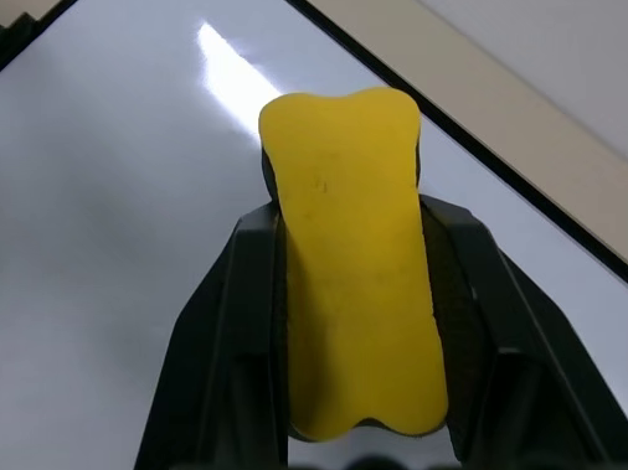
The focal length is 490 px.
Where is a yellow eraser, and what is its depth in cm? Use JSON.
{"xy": [361, 334], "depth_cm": 8.2}
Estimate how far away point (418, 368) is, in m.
0.080
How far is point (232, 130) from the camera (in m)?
0.128
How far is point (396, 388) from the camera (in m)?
0.080
